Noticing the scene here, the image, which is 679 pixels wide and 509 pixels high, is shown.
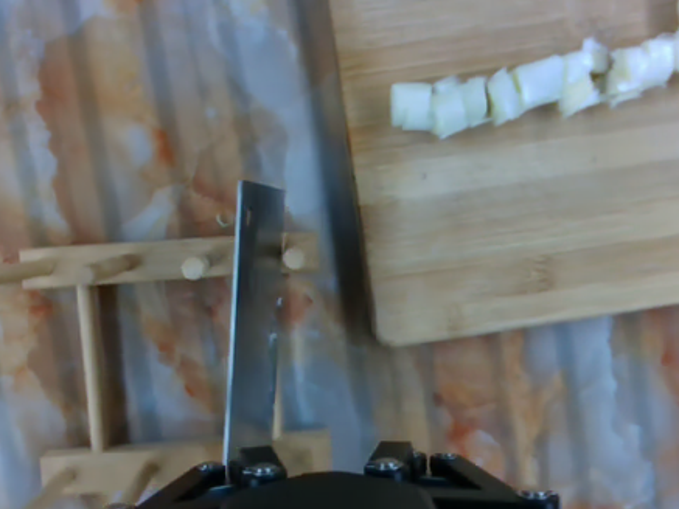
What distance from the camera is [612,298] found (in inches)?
15.37

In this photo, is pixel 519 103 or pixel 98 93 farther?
pixel 98 93

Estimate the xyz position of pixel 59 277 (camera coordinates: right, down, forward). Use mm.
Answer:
(-149, 12, 373)

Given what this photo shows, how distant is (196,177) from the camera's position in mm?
390

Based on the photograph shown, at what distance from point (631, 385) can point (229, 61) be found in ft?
0.97

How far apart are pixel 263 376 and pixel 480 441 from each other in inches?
5.61

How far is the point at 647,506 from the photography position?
16.41 inches

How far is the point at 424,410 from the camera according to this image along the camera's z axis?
406 millimetres

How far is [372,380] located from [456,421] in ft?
0.18

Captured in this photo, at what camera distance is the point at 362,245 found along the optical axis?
0.39 meters

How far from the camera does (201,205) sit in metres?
0.39

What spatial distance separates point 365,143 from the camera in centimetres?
37.6

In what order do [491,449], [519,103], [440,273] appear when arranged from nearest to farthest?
[519,103]
[440,273]
[491,449]

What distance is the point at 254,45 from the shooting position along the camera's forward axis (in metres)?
0.39

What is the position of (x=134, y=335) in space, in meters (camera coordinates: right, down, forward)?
(-0.115, 0.046, 0.393)

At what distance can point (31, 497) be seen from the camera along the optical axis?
397 mm

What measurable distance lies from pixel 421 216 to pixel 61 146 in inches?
7.89

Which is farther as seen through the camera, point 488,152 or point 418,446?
point 418,446

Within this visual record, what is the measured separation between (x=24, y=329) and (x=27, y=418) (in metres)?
0.05

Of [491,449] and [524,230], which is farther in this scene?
[491,449]

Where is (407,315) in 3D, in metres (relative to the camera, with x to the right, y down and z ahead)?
(0.038, 0.034, 0.384)

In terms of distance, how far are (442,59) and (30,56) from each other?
0.22 m

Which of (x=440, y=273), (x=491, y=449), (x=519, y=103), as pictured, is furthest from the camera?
(x=491, y=449)
